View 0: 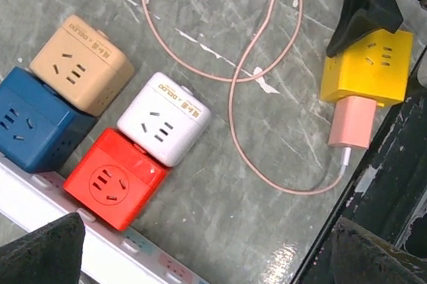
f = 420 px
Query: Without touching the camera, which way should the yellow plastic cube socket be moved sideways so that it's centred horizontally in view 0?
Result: left
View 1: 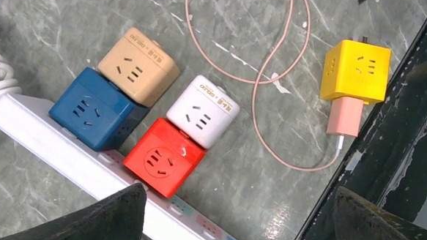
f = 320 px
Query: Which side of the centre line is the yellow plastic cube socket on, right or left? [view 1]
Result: right
